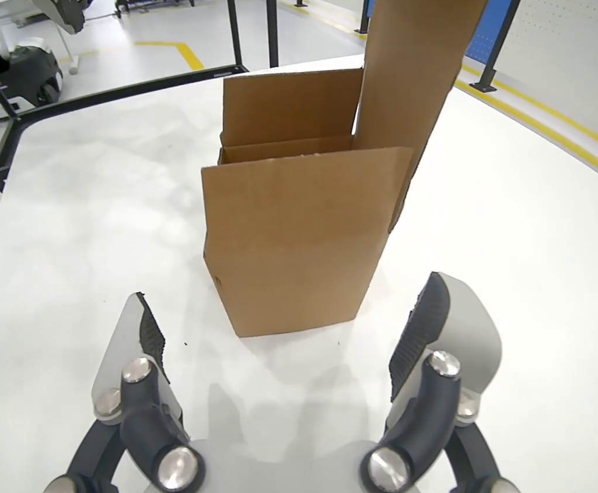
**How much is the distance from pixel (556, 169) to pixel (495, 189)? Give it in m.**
0.092 m

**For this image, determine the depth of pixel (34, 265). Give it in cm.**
21.6 cm

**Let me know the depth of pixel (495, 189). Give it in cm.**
27.4 cm

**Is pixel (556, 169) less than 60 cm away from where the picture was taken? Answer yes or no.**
yes

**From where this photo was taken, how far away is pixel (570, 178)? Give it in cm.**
28.8 cm

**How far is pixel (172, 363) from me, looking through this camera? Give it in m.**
0.164 m

